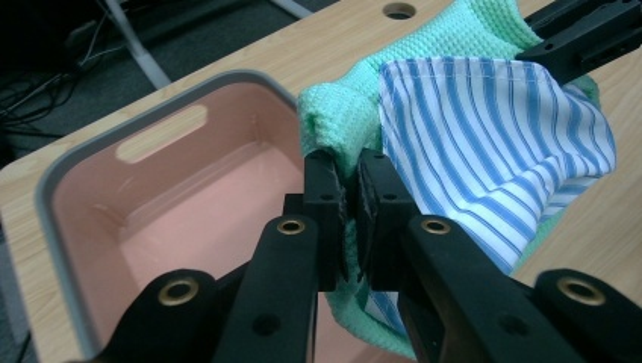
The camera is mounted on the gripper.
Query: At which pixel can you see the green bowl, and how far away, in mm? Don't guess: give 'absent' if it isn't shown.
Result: absent
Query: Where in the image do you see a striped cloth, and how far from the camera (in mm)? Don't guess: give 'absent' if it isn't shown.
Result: (483, 136), 126 millimetres
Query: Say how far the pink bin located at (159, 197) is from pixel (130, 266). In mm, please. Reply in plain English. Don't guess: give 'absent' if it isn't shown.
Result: The straight-line distance between the pink bin located at (159, 197) and pixel (130, 266) is 69 millimetres.
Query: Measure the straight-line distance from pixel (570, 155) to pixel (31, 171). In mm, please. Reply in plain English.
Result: The straight-line distance between pixel (570, 155) and pixel (31, 171) is 473 millimetres.
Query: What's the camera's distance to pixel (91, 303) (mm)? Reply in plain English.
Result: The estimated depth of pixel (91, 303) from the camera is 196 millimetres.
